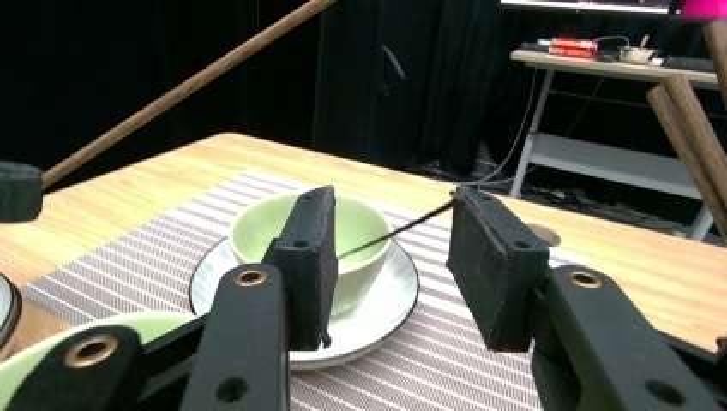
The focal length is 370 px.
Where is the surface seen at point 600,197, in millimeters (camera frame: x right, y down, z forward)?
(1262, -41, 1957)

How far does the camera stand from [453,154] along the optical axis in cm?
213.9

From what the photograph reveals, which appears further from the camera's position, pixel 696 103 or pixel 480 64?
pixel 480 64

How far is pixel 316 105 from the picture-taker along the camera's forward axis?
57.57 inches

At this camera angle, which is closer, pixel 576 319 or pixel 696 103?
pixel 576 319

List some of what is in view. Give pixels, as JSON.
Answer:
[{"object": "spoon handle", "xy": [427, 216]}]

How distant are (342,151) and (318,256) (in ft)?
5.36

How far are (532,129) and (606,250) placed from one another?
4.647ft

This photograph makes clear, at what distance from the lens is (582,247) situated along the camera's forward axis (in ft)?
1.36

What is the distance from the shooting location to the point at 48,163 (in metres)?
0.97

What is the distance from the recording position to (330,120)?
160.7cm

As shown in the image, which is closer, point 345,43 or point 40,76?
point 40,76

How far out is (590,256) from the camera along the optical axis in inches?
15.88

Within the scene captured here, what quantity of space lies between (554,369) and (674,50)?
200.7 cm

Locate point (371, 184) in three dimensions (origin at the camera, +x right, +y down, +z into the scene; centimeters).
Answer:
(1.3, -3.1, 53.0)

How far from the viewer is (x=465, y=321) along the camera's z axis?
308 millimetres

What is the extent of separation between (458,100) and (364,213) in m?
1.86

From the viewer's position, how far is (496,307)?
0.249 ft
